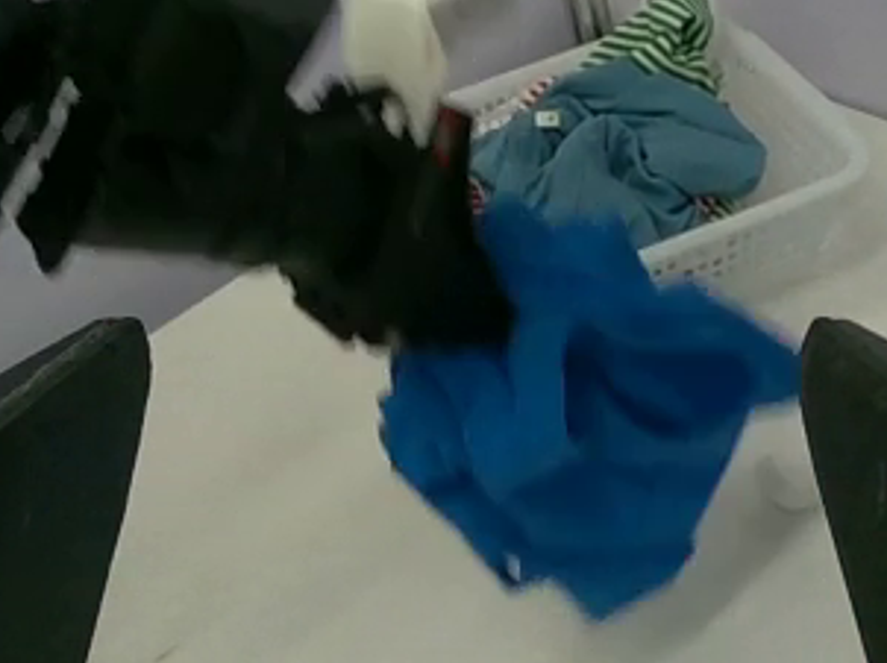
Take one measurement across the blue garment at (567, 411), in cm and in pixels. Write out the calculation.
Real size ≈ 13.7 cm
Opposite edges: (475, 553), (653, 283)
Size in pixels = √((653 − 475)² + (553 − 283)²) = 323 px
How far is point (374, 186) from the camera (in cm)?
41.9
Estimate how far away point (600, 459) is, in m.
0.456
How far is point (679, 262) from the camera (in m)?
0.715
